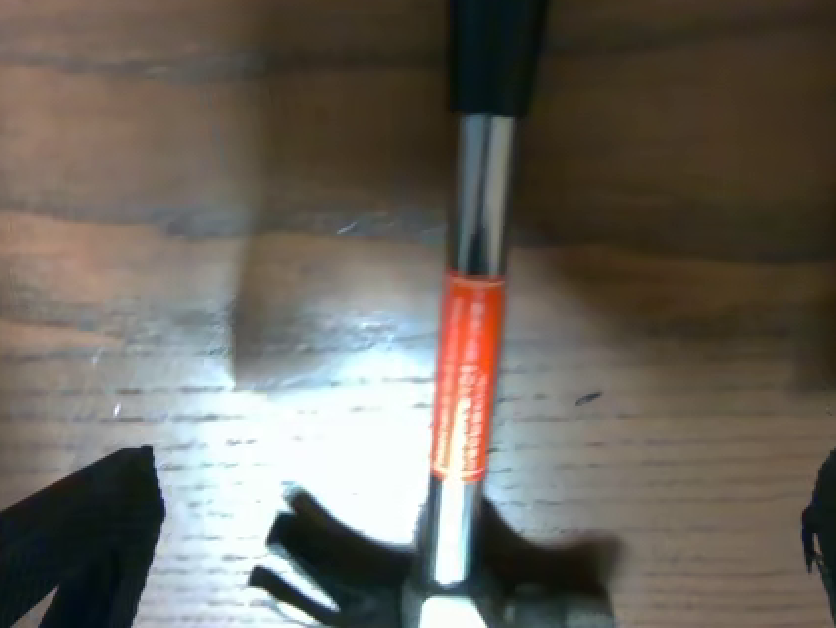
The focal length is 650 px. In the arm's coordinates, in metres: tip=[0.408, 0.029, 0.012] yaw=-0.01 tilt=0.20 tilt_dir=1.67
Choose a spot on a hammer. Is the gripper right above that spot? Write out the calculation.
Hammer: pixel (468, 371)
Where the gripper would land: (452, 462)
Gap right in the image ≈ 0.003 m
Gap up in the image ≈ 0.016 m
Image right, in the arm's axes = (cos(yaw), sin(yaw)) = (cos(-0.01), sin(-0.01)) = (1.000, -0.010)
Image up, in the arm's axes = (-sin(yaw), cos(yaw)) = (0.010, 1.000)
Move = gap right × image right + gap up × image up = 0.003 × (1.000, -0.010) + 0.016 × (0.010, 1.000) = (0.003, 0.016) m
Target = tip + move = (0.408, 0.029) + (0.003, 0.016) = (0.411, 0.045) m
Distance to move = √(0.003² + 0.016²) = 0.016 m
Lined up (within 0.02 m)? 0.016 < 0.02, so yes
